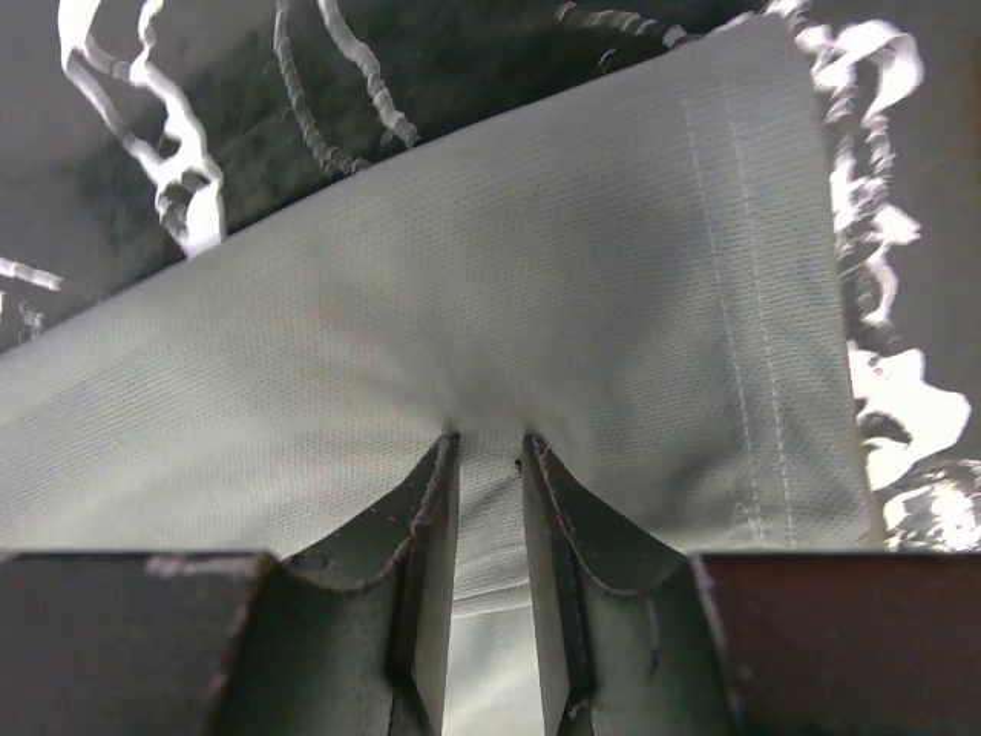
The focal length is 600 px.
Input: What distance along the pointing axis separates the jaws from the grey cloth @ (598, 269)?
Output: around 0.7 in
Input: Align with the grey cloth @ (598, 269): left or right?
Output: right
